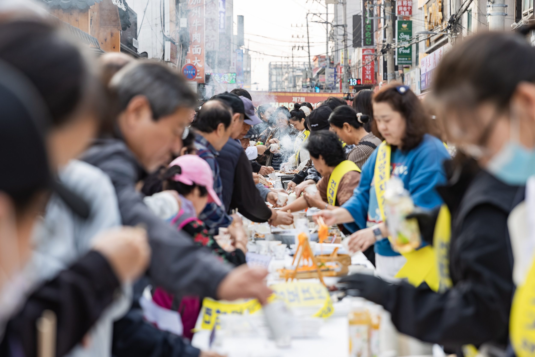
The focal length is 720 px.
width of the plastic bottle near 397,217: 0.11 metres
the man wearing black cap near 242,168–the black gloves near 367,288 distance: 2.12 metres
the plastic bottle near 397,217 length estimate: 0.29 metres
